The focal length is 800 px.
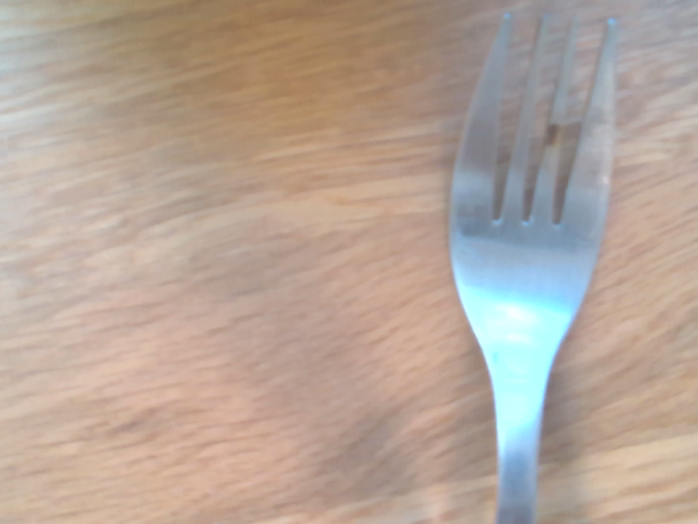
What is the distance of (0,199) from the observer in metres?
0.14

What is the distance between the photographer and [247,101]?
0.14 metres

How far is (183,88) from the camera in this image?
0.443 ft

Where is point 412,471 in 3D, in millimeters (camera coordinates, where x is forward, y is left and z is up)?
(132, -10, -34)

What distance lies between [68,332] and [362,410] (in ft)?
0.17

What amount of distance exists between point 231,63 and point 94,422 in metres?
0.06

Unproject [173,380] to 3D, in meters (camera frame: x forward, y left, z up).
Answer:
(0.133, 0.029, -0.020)

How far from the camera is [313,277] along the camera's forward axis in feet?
0.44

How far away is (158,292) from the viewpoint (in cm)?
13.4

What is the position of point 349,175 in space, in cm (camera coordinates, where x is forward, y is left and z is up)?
(13.4, 0.0, 1.4)

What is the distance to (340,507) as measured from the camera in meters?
0.13

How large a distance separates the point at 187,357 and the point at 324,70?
0.05m

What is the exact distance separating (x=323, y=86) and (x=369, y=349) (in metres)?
0.04

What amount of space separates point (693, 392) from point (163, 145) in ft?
0.31

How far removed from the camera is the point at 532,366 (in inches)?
5.09

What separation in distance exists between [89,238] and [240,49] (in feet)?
0.13

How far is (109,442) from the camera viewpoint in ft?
0.44

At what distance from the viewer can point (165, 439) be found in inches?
5.24
